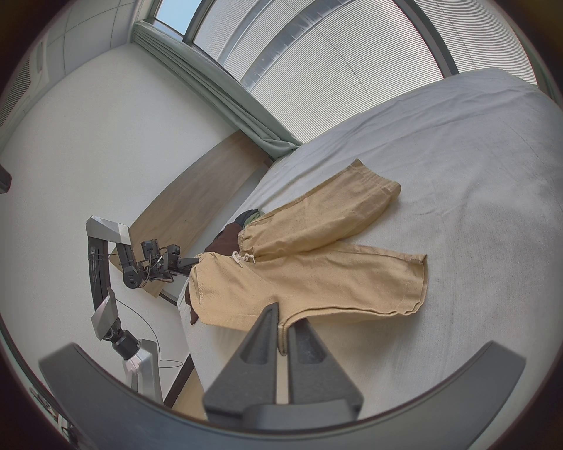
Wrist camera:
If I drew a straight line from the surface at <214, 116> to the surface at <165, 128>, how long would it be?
Roughly 46.3 cm
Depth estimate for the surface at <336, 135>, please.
Roughly 74.6 cm
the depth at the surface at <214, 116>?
Roughly 114.9 cm
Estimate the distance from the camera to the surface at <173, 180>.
Roughly 90.9 cm
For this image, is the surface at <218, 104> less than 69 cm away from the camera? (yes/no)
No
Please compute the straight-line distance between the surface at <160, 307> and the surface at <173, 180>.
Roughly 87.1 cm
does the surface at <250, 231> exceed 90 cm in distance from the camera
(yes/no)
No
